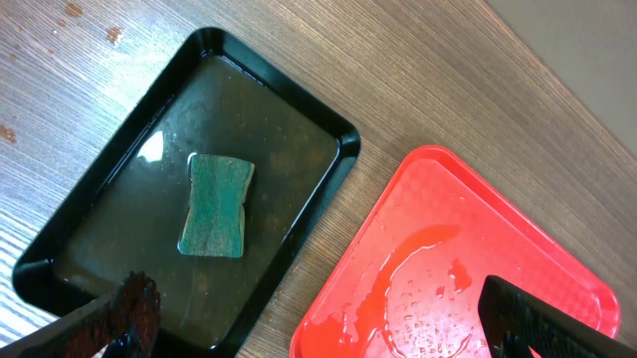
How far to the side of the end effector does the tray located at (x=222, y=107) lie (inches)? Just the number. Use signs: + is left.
+3.8
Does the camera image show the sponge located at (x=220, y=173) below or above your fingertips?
above
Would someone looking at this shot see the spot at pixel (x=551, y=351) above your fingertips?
no
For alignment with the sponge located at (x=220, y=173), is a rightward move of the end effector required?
no
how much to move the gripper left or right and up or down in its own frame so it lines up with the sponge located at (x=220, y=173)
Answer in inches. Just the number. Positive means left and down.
(+3.5, +2.0)
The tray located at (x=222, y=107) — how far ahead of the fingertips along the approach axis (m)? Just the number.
0.247
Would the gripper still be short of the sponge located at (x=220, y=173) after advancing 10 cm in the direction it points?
yes
